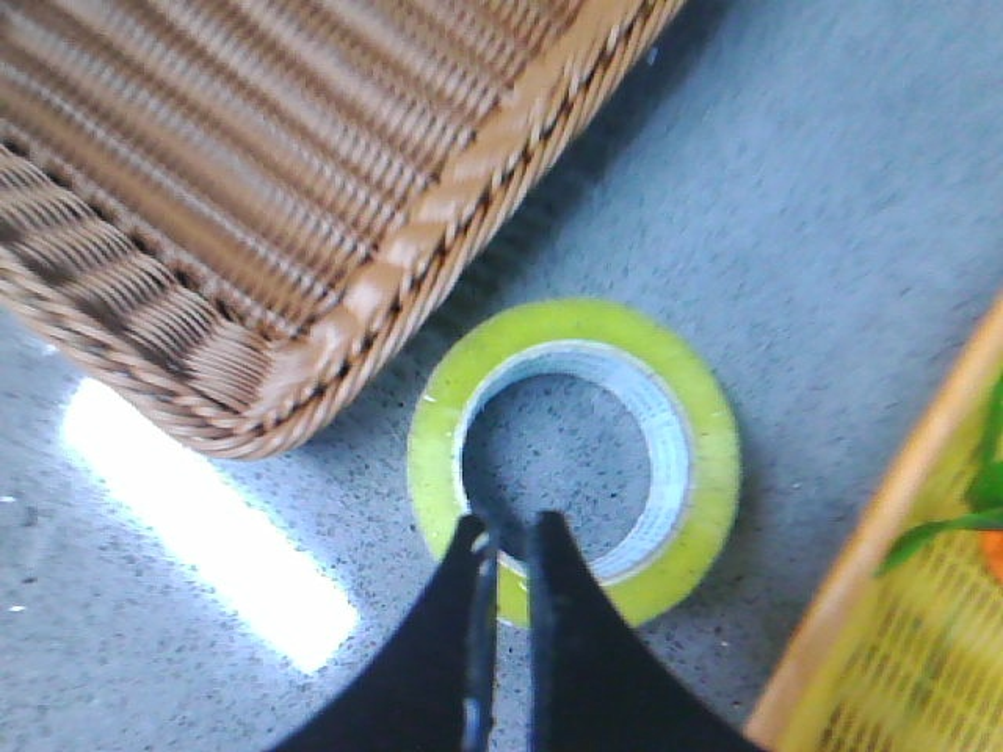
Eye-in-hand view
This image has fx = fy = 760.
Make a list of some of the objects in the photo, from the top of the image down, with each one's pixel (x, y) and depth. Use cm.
- brown wicker basket: [231, 215], 29.7 cm
- green tape roll: [685, 422], 25.6 cm
- yellow basket: [909, 658], 28.3 cm

